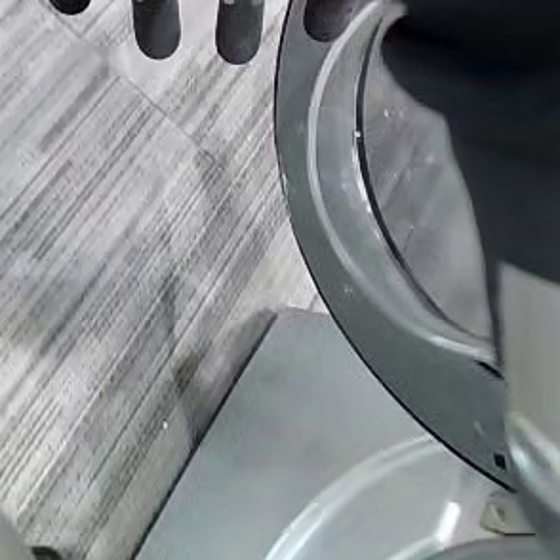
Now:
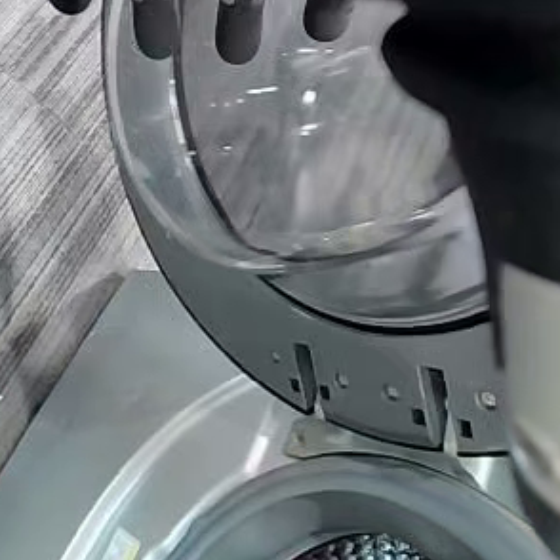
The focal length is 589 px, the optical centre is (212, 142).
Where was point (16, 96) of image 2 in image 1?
[176, 139]
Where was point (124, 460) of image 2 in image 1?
[302, 505]
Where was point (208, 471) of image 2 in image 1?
[390, 527]
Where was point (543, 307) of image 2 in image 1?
on the gripper
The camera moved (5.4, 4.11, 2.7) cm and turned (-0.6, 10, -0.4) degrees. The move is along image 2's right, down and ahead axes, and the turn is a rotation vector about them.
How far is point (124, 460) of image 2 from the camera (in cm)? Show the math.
Same point in image 1: (302, 505)
Lens distortion: small
Corrected for the turn = (302, 505) rotated by (0.6, -10, 0.4) degrees = (196, 493)
Shift in x = 196 - 124 = 72 px
Pixels from centre = 196 - 212 = -16 px
Depth = (focal length * move right - pixels from centre * move ahead) / shift = (589 * 5.4 - (-16) * 2.7) / 72 = (3180.6 - (-43.2)) / 72 = 3223.8 / 72 = 44.8 cm
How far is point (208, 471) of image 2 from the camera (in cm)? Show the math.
Same point in image 1: (390, 527)
Lens distortion: small
Corrected for the turn = (390, 527) rotated by (0.6, -10, 0.4) degrees = (279, 506)
Shift in x = 279 - 208 = 71 px
Pixels from centre = 279 - 212 = 67 px
Depth = (focal length * move right - pixels from centre * move ahead) / shift = (589 * 5.4 - 67 * 2.7) / 71 = (3180.6 - 180.9) / 71 = 2999.7 / 71 = 42.2 cm
